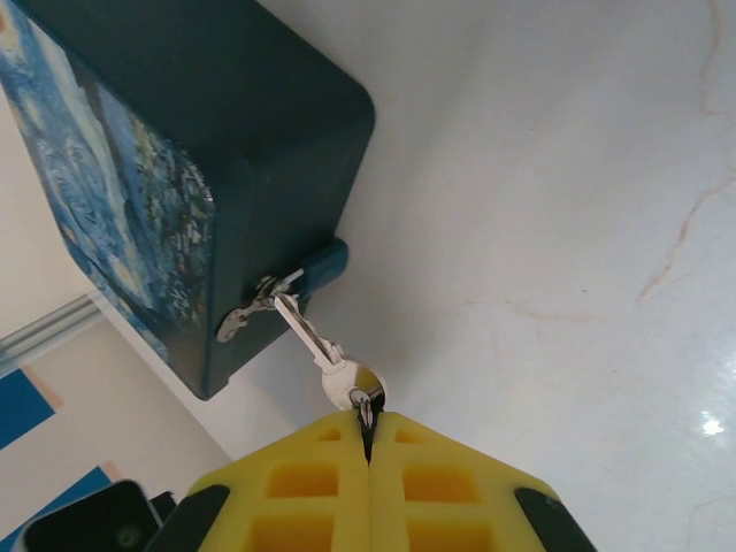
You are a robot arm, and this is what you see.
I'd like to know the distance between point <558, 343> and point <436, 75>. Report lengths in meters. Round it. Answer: 0.10
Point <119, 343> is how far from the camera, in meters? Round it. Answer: 0.77
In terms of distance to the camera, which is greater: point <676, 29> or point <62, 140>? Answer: point <62, 140>
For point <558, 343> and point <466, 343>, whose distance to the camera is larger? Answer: point <466, 343>
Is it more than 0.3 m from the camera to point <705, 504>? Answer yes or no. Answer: No.
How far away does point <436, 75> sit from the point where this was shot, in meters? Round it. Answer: 0.14
